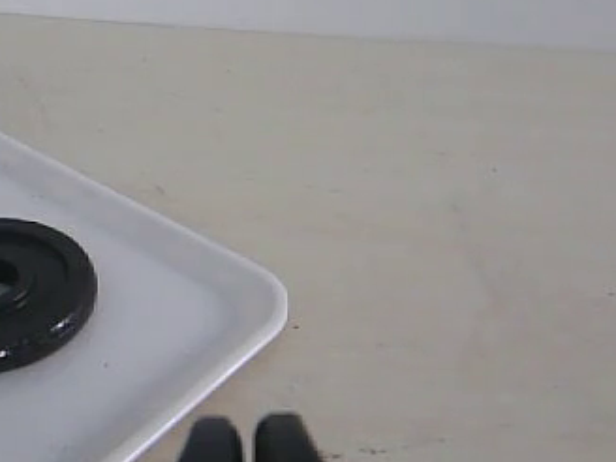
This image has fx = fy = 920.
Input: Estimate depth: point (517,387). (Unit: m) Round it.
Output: About 0.39m.
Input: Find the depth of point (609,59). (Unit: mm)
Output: Maybe 700mm.
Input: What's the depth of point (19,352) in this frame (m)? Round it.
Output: Depth: 0.36m.
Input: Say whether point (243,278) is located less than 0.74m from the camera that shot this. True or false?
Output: True
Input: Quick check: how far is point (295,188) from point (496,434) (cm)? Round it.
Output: Roughly 19cm.
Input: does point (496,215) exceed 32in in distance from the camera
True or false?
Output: False
